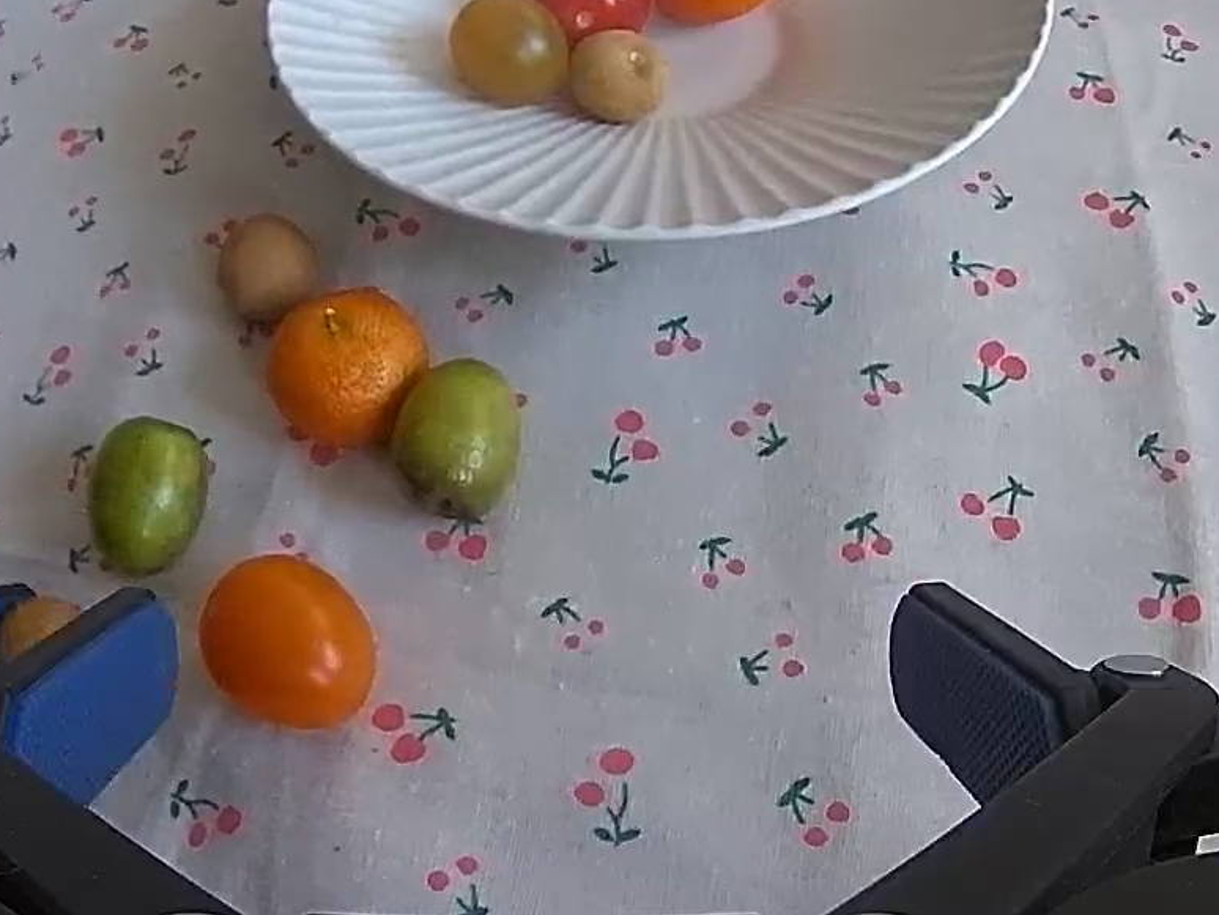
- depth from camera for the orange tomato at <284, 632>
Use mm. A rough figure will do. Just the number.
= 220
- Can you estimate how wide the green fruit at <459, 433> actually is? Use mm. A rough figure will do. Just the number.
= 28
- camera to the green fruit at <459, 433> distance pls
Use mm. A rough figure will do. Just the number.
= 247
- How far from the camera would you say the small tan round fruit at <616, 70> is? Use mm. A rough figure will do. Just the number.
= 301
